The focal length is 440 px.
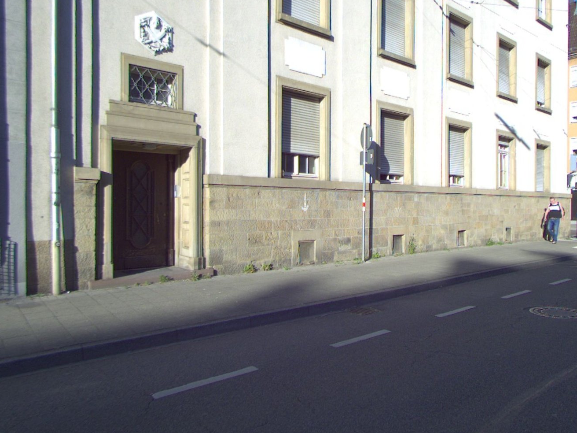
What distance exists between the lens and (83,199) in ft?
23.1

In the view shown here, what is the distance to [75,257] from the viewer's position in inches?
277

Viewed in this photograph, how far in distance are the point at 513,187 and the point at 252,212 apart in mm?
11324

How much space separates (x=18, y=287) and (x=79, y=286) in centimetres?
81

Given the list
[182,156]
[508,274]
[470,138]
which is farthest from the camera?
[470,138]

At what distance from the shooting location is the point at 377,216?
36.7 ft

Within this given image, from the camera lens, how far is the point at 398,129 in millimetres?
12170

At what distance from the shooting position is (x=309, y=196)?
9833mm

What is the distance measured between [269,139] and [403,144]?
480 centimetres

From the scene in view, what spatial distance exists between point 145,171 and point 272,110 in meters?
2.85

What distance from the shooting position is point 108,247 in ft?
24.2

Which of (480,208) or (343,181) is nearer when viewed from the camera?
(343,181)

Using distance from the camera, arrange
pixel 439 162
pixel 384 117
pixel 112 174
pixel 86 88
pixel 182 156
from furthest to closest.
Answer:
1. pixel 439 162
2. pixel 384 117
3. pixel 182 156
4. pixel 112 174
5. pixel 86 88

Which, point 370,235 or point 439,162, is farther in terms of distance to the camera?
point 439,162

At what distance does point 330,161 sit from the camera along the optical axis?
1027cm

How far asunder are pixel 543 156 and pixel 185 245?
1607 centimetres

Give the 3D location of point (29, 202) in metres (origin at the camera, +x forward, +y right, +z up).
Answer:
(6.68, -3.79, 0.20)

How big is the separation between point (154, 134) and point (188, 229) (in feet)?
6.13

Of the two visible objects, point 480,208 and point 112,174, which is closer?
point 112,174

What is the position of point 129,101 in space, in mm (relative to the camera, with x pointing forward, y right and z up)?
(7627, -2710, 1902)

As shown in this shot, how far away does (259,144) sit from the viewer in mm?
9040

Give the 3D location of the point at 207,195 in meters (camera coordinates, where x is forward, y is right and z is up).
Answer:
(8.42, -1.54, 0.38)

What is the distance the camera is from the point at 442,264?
9967mm
